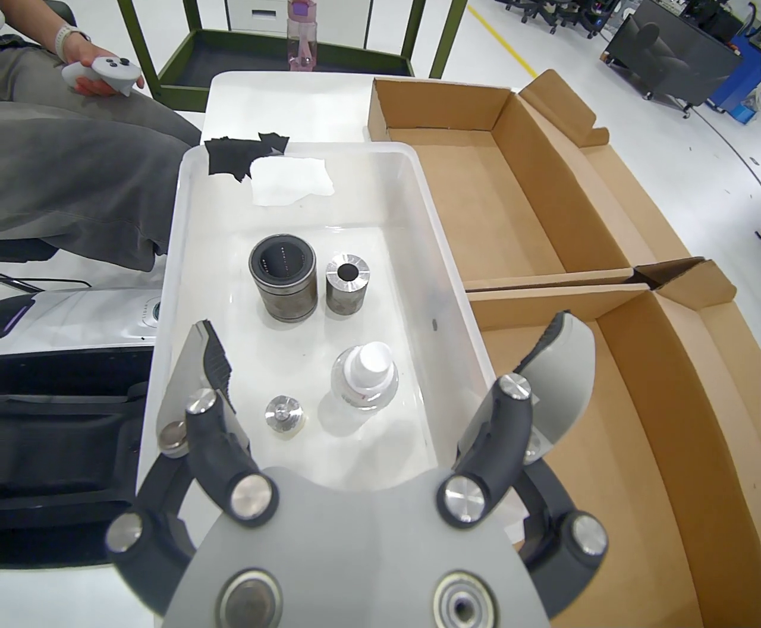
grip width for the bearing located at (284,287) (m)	0.05
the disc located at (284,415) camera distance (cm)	20
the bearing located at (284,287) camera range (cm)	21
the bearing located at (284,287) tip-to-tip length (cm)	8
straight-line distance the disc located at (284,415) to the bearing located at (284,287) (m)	0.09
